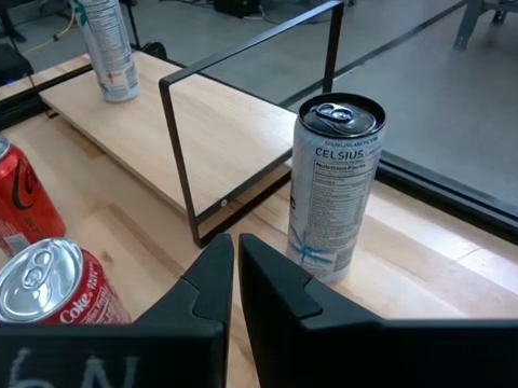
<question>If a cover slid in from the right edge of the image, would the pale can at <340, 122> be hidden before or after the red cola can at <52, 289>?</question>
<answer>before</answer>
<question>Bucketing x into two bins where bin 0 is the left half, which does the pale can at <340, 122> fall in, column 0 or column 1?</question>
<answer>column 1</answer>
